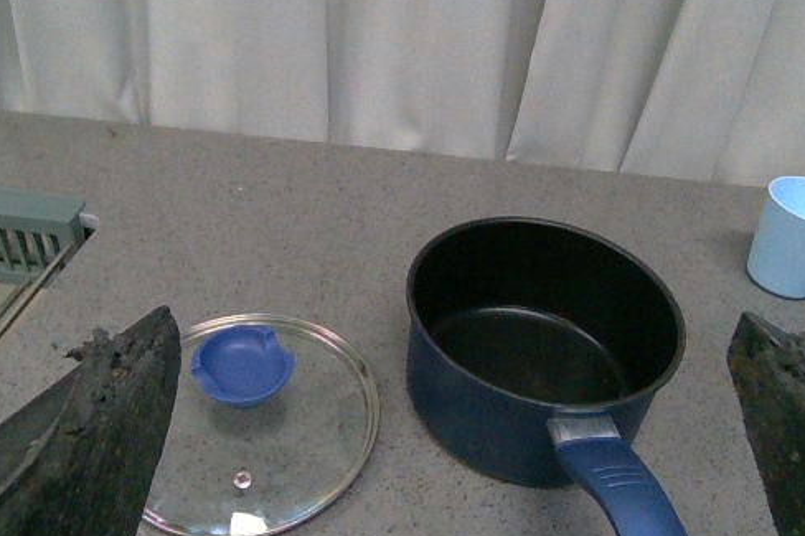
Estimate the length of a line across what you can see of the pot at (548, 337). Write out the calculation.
True span ≈ 13.0 cm
Edge pixels: (427, 427), (650, 400)
Span in the image = √((650 - 427)² + (427 - 400)²) = 225 px
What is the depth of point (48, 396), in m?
0.076
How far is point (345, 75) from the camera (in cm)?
70.3
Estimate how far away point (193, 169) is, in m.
0.676
